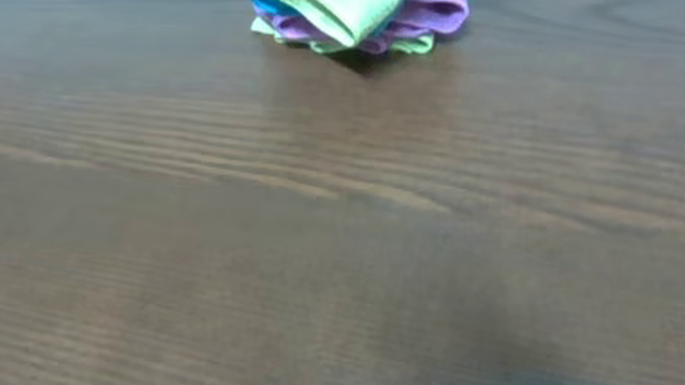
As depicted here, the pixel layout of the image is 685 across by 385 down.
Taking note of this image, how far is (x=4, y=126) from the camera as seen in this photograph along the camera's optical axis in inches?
15.86

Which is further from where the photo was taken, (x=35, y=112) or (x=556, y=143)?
(x=35, y=112)

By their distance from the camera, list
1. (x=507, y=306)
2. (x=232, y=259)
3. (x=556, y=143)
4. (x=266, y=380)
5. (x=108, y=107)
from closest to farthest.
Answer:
1. (x=266, y=380)
2. (x=507, y=306)
3. (x=232, y=259)
4. (x=556, y=143)
5. (x=108, y=107)

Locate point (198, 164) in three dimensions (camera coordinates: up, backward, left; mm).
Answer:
(17, -362, 90)

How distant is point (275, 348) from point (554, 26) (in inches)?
13.56

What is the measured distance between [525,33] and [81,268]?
1.172ft

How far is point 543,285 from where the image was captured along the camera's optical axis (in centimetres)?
28.1

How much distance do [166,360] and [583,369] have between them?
0.600ft

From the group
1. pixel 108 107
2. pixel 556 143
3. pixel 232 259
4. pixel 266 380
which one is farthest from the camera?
pixel 108 107

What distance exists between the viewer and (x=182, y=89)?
426 mm

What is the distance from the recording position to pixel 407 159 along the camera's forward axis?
1.164 ft

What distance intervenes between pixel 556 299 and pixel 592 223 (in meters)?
0.057

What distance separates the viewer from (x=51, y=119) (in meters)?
0.405

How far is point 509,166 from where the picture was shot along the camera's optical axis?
0.346 metres

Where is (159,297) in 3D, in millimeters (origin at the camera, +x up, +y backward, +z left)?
(-53, -286, 92)

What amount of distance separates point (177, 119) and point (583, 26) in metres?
0.315

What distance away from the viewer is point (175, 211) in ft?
1.085

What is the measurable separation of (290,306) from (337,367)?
41mm

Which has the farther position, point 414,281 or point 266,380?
point 414,281

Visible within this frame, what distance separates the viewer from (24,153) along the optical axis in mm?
379

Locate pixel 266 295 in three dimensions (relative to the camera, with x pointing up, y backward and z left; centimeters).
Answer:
(-5.1, -28.4, 3.7)

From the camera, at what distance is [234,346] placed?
10.37 inches

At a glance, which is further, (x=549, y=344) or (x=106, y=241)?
(x=106, y=241)
